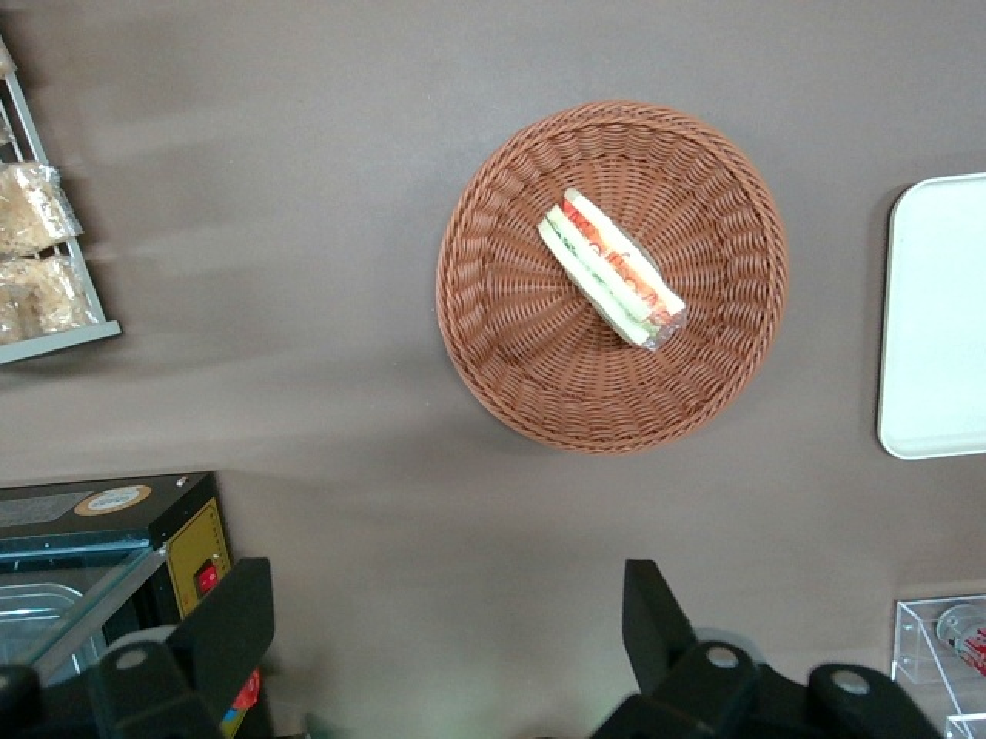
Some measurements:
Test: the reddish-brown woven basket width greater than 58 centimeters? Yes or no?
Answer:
no
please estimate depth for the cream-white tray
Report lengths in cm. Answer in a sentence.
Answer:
That's 55.9 centimeters.
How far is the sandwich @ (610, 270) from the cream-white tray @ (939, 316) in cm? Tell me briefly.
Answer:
approx 34.6 centimeters
